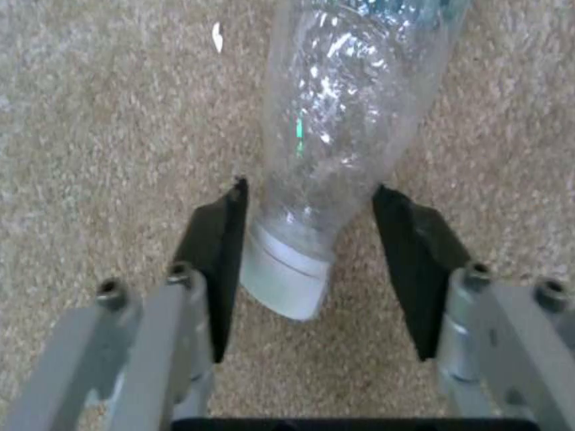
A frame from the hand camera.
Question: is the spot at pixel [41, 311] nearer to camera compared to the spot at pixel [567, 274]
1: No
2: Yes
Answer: 1

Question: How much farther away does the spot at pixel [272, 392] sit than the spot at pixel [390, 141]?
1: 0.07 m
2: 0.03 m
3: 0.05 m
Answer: 2

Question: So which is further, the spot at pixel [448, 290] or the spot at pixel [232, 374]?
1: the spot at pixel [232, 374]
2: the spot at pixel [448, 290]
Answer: 1

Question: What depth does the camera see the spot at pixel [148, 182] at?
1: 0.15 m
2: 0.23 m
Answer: 1

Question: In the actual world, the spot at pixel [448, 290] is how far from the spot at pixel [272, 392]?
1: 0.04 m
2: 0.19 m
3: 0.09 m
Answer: 3

